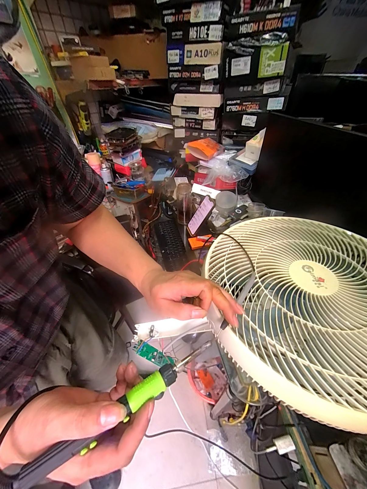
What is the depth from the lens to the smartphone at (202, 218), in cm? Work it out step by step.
Edge pixels: (212, 198), (189, 234)
Physical size across the view ≈ 16.9 cm
Size in pixels = √((212 - 189)² + (234 - 198)²) = 43 px
Focal length ≈ 190 px
Depth = focal length × physical size / size in pixels = 190 × 16.9 / 43 = 74.7 cm
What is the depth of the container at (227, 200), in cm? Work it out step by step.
Edge pixels: (215, 199), (237, 199)
Physical size across the view ≈ 9.2 cm
Size in pixels = 237 - 215 = 22 px
Depth = focal length × physical size / size in pixels = 190 × 9.2 / 22 = 79.5 cm
